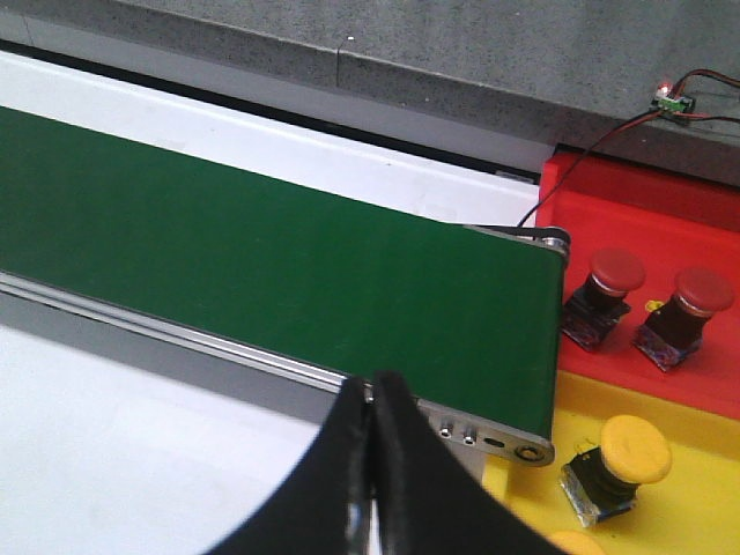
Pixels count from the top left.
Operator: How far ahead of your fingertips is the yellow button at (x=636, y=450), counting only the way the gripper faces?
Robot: roughly 15.5 centimeters
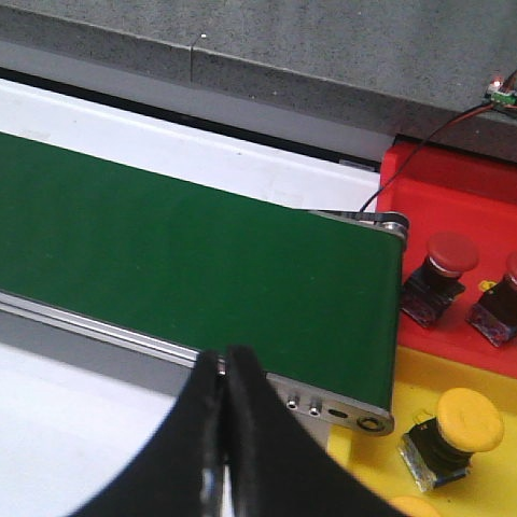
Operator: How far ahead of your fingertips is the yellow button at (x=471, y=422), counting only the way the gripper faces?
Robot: roughly 15.1 centimeters
